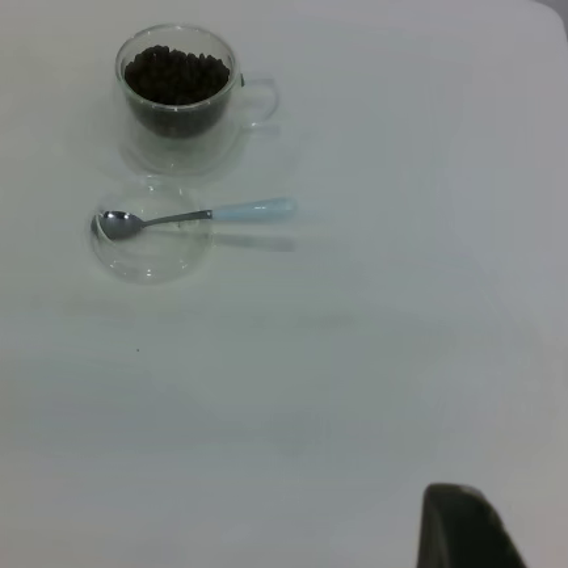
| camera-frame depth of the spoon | 0.583 m. |
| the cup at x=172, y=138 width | 0.111 m. |
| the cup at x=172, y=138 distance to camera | 0.589 m. |
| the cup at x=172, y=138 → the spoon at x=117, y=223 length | 0.075 m. |
